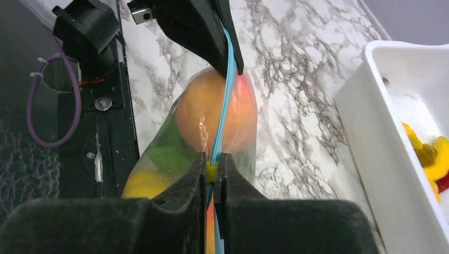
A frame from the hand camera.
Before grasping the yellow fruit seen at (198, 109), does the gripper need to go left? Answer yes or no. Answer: yes
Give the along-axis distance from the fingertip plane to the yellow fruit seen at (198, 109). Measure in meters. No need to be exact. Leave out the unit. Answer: 0.04
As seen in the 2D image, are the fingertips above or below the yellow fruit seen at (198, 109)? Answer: below
